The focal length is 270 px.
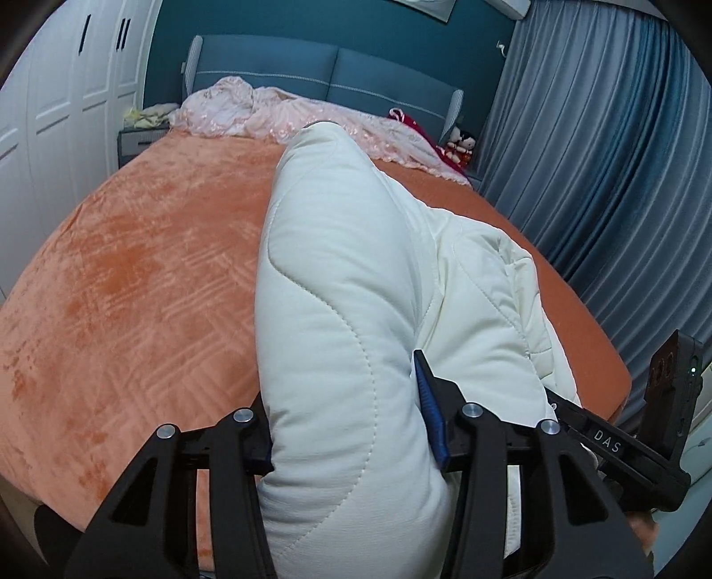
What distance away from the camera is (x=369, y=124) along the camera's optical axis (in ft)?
4.360

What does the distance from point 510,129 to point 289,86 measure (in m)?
1.631

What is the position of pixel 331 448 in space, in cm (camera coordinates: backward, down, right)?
(-7.5, 4.8, -0.7)

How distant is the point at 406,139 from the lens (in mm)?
1391

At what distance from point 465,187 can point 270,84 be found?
1.341 meters

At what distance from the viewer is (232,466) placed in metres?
0.058

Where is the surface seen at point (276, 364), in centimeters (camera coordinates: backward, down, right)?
(-9.5, 2.6, -2.8)

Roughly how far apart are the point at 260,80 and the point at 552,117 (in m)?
1.918

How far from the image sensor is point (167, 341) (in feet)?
1.056

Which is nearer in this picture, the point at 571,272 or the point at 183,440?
the point at 183,440

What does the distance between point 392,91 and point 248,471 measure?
201.7cm

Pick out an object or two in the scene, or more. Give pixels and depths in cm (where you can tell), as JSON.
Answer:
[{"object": "blue headboard", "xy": [329, 67], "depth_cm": 133.3}, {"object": "orange bed", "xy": [134, 276], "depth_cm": 37.7}, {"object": "pink lace bedspread", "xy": [276, 112]}, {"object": "cream quilted padded coat", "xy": [338, 312], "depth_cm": 10.4}]

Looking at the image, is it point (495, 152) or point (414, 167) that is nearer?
point (414, 167)

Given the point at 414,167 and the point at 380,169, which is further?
the point at 414,167

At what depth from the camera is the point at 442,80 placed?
5.117 feet

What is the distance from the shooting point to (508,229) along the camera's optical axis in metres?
1.119

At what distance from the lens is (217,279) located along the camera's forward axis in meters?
0.438

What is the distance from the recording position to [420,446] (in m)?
0.082
